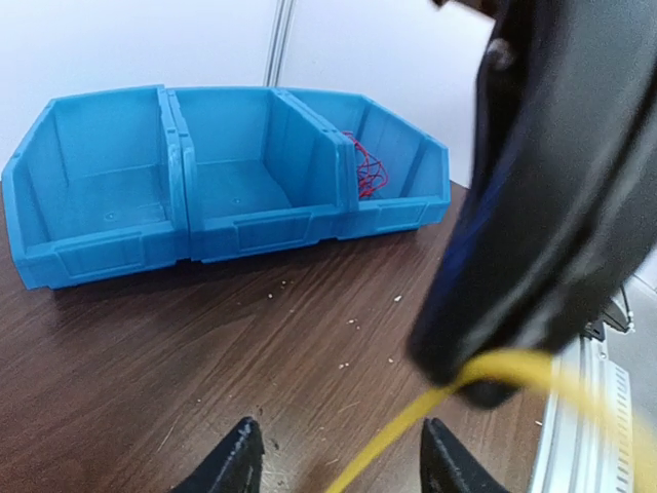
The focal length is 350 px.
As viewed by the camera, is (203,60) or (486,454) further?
(203,60)

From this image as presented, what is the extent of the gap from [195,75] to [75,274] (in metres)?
0.53

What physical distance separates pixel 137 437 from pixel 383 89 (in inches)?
27.53

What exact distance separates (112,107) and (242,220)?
10.00 inches

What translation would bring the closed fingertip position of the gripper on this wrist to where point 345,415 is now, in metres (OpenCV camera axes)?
(0.005, 0.061, 0.137)

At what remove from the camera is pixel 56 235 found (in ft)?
0.91

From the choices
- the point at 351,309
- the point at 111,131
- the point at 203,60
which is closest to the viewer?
the point at 351,309

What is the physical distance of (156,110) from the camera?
0.37 m

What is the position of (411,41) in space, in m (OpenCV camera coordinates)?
(0.144, -0.418, 0.574)

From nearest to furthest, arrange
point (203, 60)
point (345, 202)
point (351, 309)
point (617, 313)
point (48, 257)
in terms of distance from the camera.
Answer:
point (48, 257) < point (351, 309) < point (345, 202) < point (617, 313) < point (203, 60)

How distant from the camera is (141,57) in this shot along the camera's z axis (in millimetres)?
466

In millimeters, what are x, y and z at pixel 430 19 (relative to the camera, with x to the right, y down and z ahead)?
(176, -447, 530)

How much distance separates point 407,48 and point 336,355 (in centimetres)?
59.7

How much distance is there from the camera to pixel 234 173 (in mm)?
451

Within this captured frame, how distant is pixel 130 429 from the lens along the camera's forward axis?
181mm

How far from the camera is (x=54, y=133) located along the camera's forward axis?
28.9 cm

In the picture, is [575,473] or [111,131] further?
[111,131]

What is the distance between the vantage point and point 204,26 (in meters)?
0.54

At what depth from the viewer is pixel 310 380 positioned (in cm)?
24.6

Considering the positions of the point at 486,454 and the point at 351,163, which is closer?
the point at 486,454

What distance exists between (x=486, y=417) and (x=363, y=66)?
670 millimetres

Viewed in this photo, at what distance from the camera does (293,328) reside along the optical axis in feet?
0.92

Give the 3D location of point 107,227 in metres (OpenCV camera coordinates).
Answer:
(-0.245, -0.031, 0.312)

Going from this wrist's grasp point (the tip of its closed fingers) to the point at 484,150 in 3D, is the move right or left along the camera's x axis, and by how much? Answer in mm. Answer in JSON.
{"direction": "right", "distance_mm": 25}

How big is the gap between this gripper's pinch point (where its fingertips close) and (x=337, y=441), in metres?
0.14

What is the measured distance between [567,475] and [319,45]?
0.84 meters

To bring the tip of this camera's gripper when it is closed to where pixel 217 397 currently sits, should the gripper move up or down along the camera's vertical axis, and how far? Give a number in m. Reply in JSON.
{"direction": "down", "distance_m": 0.045}
